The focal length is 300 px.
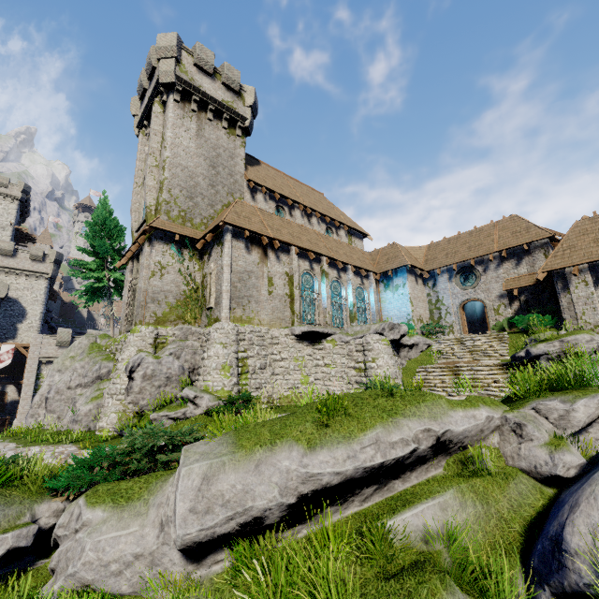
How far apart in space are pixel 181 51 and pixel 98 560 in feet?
89.2

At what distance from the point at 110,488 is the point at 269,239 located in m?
15.2

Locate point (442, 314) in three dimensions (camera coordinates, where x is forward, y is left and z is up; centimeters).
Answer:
(2505, -1194, -121)

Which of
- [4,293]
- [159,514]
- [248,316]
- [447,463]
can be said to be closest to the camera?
[159,514]

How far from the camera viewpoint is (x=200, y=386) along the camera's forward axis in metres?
13.9

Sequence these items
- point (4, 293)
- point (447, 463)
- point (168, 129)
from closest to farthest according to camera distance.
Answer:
point (447, 463) → point (168, 129) → point (4, 293)

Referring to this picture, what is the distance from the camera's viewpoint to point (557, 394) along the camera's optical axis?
671cm

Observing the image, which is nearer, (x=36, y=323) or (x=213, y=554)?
(x=213, y=554)

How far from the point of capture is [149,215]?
18.7m

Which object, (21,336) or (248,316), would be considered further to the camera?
(21,336)

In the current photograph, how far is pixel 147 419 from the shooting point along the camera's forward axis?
1230 cm

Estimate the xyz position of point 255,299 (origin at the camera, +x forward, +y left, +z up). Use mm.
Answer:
(17766, 2637, -28)

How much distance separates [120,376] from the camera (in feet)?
46.5

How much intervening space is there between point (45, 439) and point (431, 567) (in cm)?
1504

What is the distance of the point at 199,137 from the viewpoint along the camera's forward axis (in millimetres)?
21125

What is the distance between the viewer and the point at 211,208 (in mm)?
20609

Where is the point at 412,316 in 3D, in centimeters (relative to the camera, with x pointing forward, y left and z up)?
(2403, -905, -139)

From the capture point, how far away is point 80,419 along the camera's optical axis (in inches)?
553

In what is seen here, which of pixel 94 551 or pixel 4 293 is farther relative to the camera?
pixel 4 293

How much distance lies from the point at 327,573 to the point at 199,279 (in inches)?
656

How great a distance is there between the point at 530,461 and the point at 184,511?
6.41m

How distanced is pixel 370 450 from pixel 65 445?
1173 cm

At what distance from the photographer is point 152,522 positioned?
5719 mm
